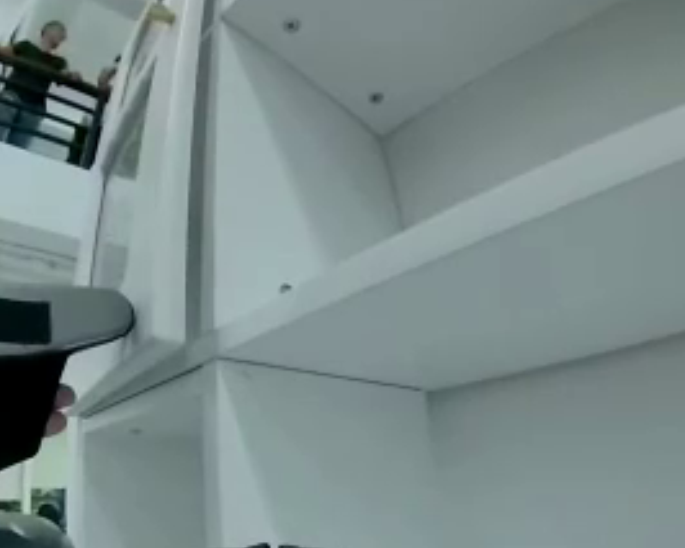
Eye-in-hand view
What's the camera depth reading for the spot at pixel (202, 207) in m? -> 0.23
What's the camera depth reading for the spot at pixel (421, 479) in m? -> 0.29
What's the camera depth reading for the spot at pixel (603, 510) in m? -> 0.23
